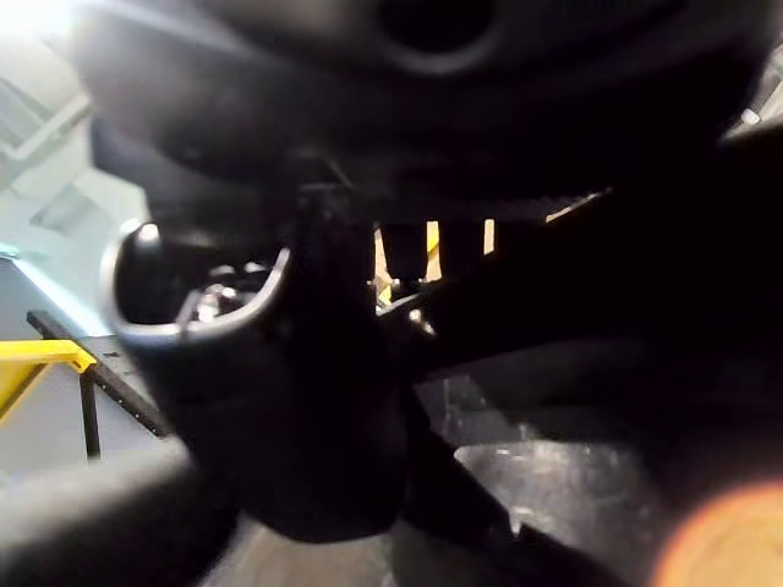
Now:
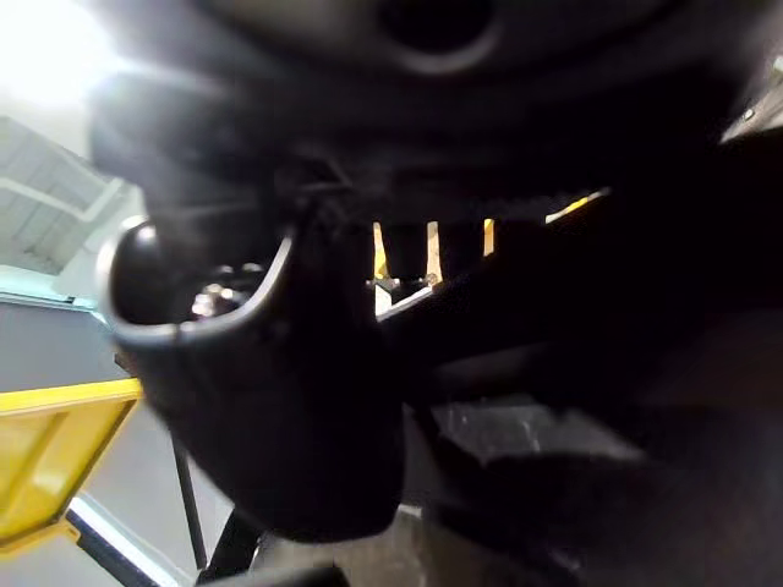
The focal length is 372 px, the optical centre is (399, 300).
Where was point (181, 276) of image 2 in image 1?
on the gripper
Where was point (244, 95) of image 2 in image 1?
on the gripper
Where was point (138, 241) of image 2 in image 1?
on the gripper
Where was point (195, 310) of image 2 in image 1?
on the gripper
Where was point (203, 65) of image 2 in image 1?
on the gripper
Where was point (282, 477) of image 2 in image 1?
on the gripper
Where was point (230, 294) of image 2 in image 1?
on the gripper
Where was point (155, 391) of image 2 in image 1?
on the gripper
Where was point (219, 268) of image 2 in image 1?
on the gripper
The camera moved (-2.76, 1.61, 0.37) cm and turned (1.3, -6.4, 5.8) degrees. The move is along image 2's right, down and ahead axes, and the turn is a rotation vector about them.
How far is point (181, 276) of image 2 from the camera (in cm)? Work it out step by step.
Match in image 1: it moves with the camera, so can't triangulate
Depth by eye ≈ 6.1 cm
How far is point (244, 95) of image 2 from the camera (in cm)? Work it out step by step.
Match in image 1: it moves with the camera, so can't triangulate
Depth by eye ≈ 4.9 cm
